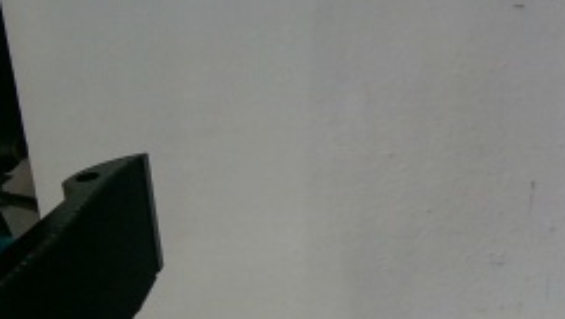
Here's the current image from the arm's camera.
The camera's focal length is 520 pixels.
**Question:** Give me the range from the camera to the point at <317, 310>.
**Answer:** The camera is 26.7 cm from the point at <317, 310>.

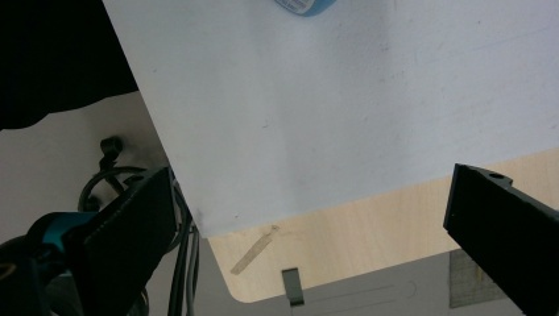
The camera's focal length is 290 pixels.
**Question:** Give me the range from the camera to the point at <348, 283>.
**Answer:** The camera is 125.8 cm from the point at <348, 283>.

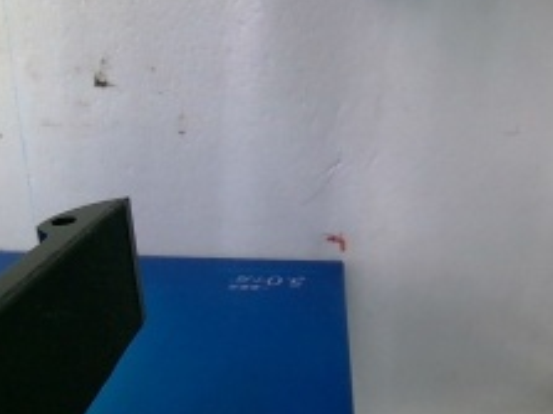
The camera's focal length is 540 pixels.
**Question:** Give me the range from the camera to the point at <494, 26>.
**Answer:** The camera is 23.9 cm from the point at <494, 26>.

